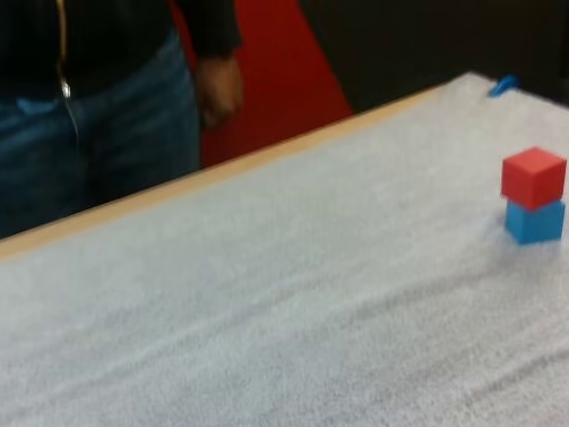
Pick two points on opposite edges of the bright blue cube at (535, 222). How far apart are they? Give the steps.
Real span ≈ 5.1 cm
Edge pixels: (506, 222), (563, 222)
Span in the image = 563 - 506 = 57 px
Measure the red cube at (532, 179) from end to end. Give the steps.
Real span ≈ 5.8 cm
Edge pixels: (531, 210), (535, 148)
Span in the image = √((535 - 531)² + (210 - 148)²) = 62 px
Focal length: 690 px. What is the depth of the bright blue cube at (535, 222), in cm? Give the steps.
Depth = focal length × real span / span in the image = 690 × 5.1 / 57 = 61.7 cm
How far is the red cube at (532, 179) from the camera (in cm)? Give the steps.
Depth = focal length × real span / span in the image = 690 × 5.8 / 62 = 64.5 cm
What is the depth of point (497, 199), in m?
0.709
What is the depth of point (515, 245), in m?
0.648
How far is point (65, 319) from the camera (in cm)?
66.8
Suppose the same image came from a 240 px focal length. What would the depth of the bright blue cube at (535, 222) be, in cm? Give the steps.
Depth = focal length × real span / span in the image = 240 × 5.1 / 57 = 21.5 cm
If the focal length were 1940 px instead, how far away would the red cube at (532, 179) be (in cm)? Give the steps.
Depth = focal length × real span / span in the image = 1940 × 5.8 / 62 = 181.5 cm
